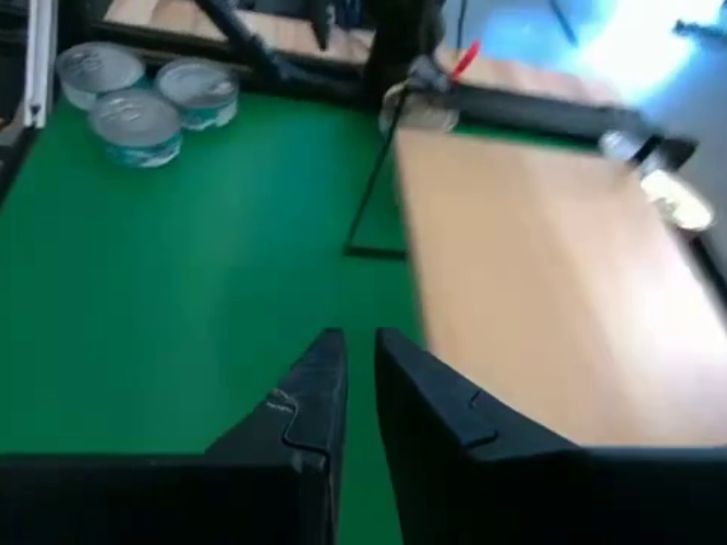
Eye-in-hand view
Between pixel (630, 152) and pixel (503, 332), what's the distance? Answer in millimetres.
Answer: 489 millimetres.
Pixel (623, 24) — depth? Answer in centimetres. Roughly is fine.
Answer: 329 centimetres.
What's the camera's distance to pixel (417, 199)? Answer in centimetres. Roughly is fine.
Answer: 32 centimetres.
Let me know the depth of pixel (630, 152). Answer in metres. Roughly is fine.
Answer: 0.64 metres.
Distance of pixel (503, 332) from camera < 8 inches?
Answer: No.
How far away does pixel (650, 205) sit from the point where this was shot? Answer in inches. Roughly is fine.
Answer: 15 inches.
